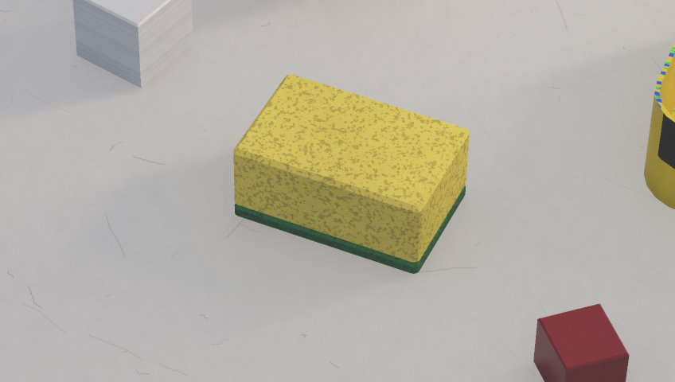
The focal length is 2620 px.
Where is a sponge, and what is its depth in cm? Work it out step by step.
Position in the image: (351, 173)
Edge pixels: (243, 136), (457, 207)
Size in the image = sqrt((457 - 243)**2 + (207 - 136)**2) = 225 px
Real size ~ 10.1 cm
Depth = focal length * real size / size in the image = 2620 * 10.1 / 225 = 117.6 cm
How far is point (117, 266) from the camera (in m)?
1.134
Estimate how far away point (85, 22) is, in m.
1.213
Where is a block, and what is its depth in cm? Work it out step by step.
Position in the image: (579, 348)
Edge pixels: (535, 342), (622, 342)
Size in the image = 622 - 535 = 87 px
Real size ~ 3.8 cm
Depth = focal length * real size / size in the image = 2620 * 3.8 / 87 = 114.4 cm
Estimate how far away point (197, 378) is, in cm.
108.8
